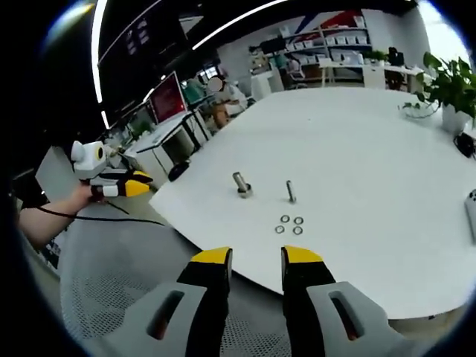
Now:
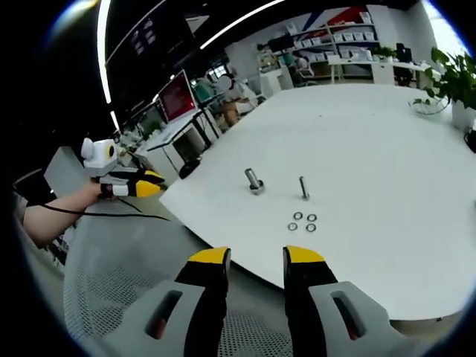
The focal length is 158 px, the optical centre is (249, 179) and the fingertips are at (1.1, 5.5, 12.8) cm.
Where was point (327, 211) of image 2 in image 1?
[314, 214]
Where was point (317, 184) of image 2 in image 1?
[304, 187]
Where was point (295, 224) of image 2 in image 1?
[282, 227]
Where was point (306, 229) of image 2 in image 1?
[293, 232]
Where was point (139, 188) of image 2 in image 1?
[128, 187]
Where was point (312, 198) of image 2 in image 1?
[298, 201]
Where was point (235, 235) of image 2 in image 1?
[224, 237]
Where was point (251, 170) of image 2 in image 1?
[238, 174]
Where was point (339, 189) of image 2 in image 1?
[326, 192]
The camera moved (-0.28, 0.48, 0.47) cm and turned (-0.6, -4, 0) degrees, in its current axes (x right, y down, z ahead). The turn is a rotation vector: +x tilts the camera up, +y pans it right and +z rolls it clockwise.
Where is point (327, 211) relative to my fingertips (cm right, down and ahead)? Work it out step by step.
Match in image 1: (314, 214)
Lens distortion: small
Corrected for the turn = (314, 214) rotated by (0.6, 4, 0) degrees = (327, 213)
Shift in y = 213 - 211 = 2 px, too small to triangulate
Estimated depth ≈ 27.1 cm
Right of the camera ≈ 14.9 cm
Down from the camera ≈ 6.2 cm
From the fingertips = (right, down, depth) - fingertips = (14.9, 6.2, 27.1) - (1.1, 5.5, 12.8) = (13.8, 0.7, 14.3) cm
If I closed now, would that point be between the fingertips? no
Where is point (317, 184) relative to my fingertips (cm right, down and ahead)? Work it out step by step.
Match in image 1: (304, 187)
Lens distortion: small
Corrected for the turn = (304, 187) rotated by (0.6, 4, 0) degrees = (317, 186)
Shift in y = 186 - 184 = 2 px, too small to triangulate
Estimated depth ≈ 33.2 cm
Right of the camera ≈ 15.2 cm
Down from the camera ≈ 1.1 cm
From the fingertips = (right, down, depth) - fingertips = (15.2, 1.1, 33.2) - (1.1, 5.5, 12.8) = (14.1, -4.4, 20.4) cm
If I closed now, would that point be between the fingertips? no
